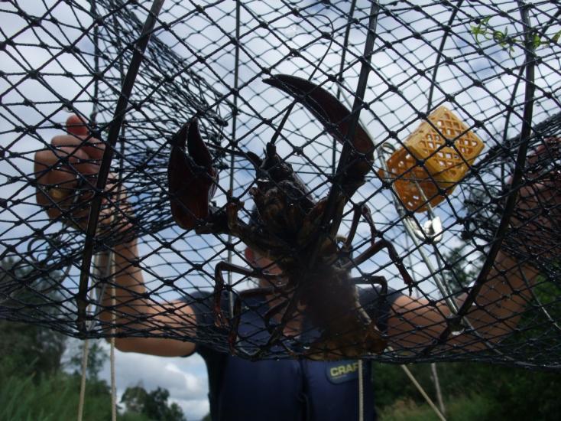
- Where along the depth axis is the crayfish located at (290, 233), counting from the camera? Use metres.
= 0.427
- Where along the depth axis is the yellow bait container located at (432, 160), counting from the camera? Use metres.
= 0.474
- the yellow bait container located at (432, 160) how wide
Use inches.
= 1.6
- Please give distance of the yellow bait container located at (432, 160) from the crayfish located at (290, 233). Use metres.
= 0.108
